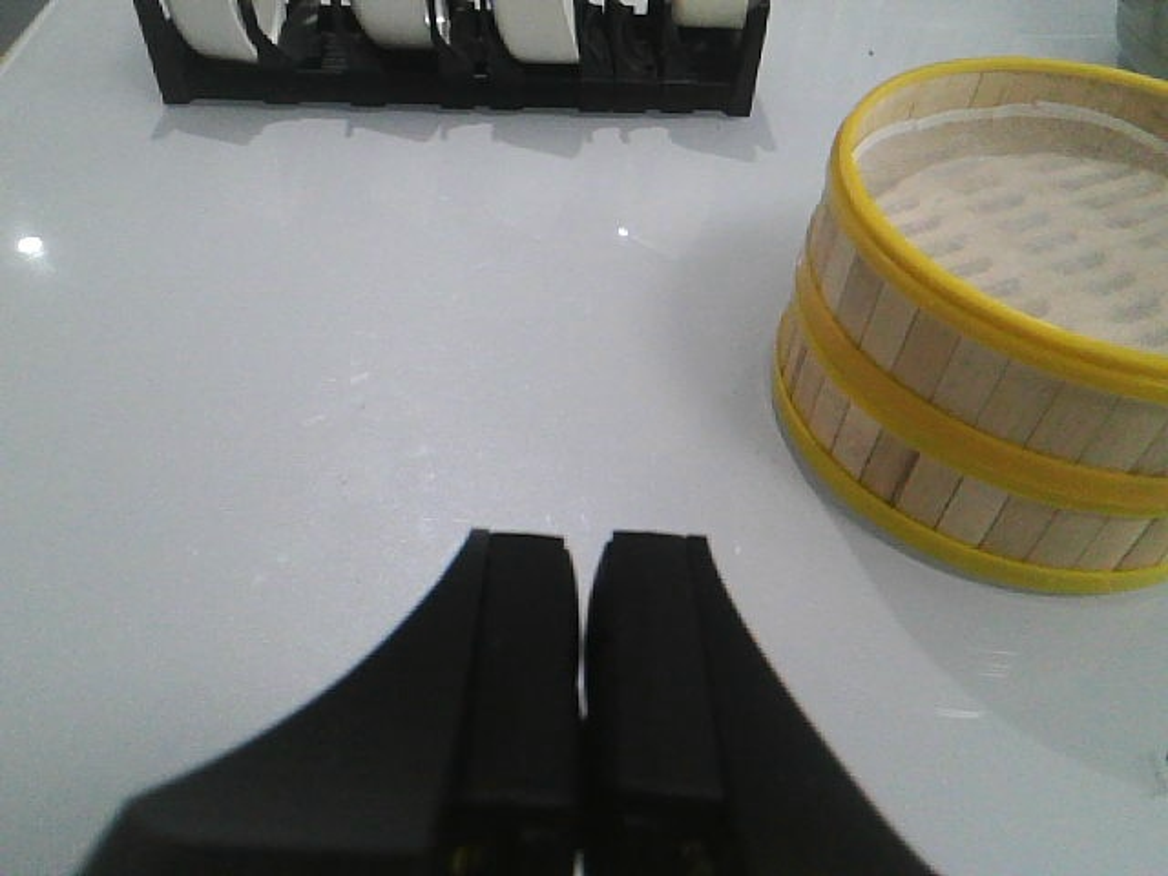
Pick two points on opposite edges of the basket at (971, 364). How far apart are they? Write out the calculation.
Real size ≈ 24.1 cm
Edges: (971, 61), (971, 572)
Size in the image = 572 − 61 = 511 px
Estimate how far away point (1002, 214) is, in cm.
40.2
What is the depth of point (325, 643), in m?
0.343
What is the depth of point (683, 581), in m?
0.104
